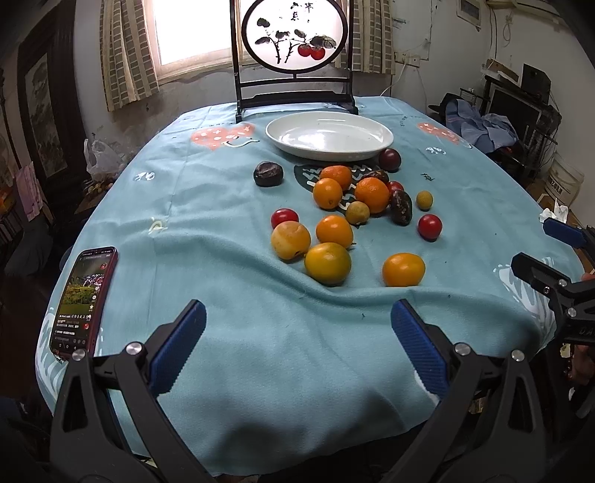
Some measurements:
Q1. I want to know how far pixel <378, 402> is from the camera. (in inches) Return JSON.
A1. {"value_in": 4.6}

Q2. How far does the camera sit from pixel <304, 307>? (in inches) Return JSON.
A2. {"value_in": 7.5}

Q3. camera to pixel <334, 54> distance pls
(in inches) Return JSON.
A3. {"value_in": 19.9}

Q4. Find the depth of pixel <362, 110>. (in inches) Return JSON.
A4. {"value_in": 24.6}

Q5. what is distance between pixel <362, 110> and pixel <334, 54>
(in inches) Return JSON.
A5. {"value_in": 8.0}

